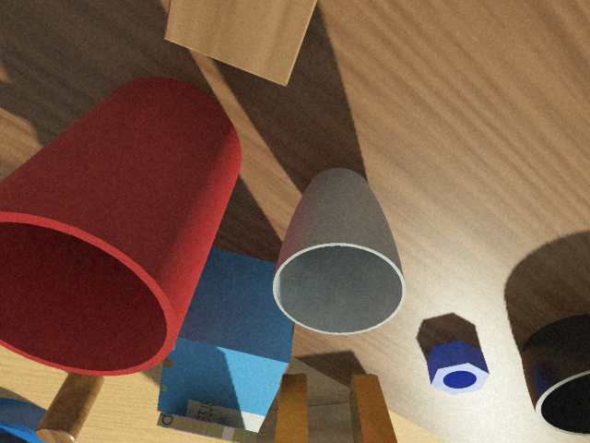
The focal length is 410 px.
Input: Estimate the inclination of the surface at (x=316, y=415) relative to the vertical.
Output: 0°
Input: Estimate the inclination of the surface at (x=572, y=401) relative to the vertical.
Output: 7°
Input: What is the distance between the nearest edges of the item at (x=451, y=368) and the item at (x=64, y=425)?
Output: 25.3 centimeters
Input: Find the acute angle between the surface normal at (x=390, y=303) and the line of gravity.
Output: 89°
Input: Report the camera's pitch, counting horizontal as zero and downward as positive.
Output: 52°
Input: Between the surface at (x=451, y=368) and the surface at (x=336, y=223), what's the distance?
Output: 16.4 centimeters
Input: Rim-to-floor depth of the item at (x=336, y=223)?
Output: 6.3 centimeters
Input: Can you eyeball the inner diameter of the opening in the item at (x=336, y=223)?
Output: 4.7 centimeters
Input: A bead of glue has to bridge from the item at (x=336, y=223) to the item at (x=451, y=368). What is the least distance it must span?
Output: 11.4 centimeters
